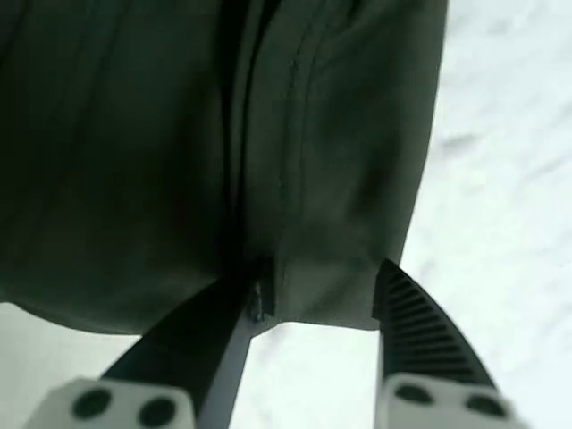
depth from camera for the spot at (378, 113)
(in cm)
I'd estimate 12.7 cm.
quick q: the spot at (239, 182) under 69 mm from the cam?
No.
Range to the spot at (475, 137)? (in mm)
I'd say 134 mm.
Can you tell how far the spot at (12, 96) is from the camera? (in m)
0.119 m from the camera.
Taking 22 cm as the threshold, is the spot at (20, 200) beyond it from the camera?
No.
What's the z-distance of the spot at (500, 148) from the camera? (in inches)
About 5.4 in from the camera.
